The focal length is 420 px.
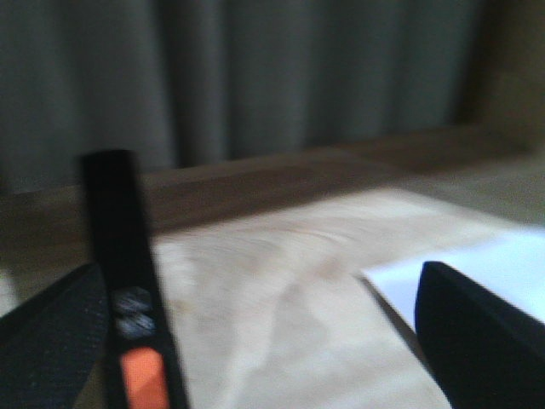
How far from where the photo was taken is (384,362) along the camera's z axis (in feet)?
0.828

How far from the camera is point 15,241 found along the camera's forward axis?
0.318 m

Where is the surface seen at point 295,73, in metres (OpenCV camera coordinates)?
(0.034, -0.122, 0.450)

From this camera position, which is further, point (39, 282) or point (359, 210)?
point (359, 210)

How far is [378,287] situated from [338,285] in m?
0.028

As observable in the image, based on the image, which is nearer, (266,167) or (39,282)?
(39,282)

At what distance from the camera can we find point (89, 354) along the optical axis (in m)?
0.097

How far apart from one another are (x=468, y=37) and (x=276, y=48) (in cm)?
24.1

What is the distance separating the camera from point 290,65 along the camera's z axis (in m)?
0.442

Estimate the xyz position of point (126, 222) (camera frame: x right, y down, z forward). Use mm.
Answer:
(-79, 20, 239)

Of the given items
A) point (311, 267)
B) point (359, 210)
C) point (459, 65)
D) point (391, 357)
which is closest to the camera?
point (391, 357)

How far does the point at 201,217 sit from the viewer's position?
1.158 ft

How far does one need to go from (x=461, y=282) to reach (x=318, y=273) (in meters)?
0.217

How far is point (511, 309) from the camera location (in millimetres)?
83

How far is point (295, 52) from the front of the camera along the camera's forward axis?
1.434 ft

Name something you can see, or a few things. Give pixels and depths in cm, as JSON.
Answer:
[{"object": "grey curtain", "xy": [298, 77], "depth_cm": 45.3}]

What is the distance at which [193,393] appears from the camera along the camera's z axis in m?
0.233

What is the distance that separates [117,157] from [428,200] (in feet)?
0.906
